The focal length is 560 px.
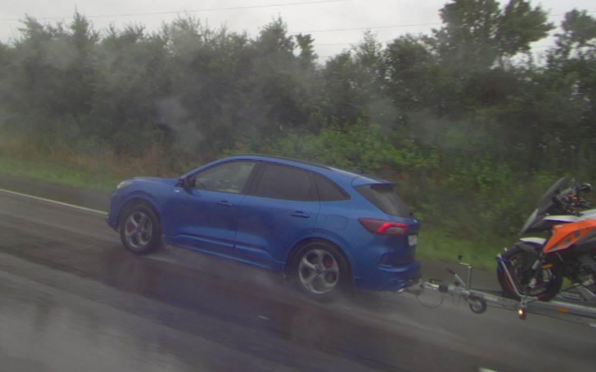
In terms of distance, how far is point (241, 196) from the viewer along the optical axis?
7.06 m

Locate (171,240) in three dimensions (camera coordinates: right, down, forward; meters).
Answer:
(-1.74, 0.73, 7.55)

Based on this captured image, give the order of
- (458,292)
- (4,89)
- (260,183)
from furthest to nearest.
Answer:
(4,89), (260,183), (458,292)

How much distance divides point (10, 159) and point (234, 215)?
743 inches

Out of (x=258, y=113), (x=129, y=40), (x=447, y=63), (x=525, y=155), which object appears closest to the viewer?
(x=525, y=155)

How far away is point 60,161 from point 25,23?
736cm

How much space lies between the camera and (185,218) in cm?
744

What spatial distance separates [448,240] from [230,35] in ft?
55.7

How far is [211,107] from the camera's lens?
22.0 m

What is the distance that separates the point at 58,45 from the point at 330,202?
21262 millimetres

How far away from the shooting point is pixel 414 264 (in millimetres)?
6271

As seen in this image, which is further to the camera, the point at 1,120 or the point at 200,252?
the point at 1,120

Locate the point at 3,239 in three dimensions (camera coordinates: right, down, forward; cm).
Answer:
(-407, 73, 725)

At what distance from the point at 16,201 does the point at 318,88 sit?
13.4m

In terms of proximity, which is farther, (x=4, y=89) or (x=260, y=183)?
(x=4, y=89)

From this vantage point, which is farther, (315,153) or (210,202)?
(315,153)

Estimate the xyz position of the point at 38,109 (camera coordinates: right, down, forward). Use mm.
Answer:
(-12283, -3459, 24826)

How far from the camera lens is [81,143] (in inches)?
882

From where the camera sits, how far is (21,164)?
2150 cm

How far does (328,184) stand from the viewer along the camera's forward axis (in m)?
6.85

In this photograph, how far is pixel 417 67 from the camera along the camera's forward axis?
1964cm

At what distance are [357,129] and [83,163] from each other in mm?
10854

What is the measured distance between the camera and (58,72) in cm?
2379
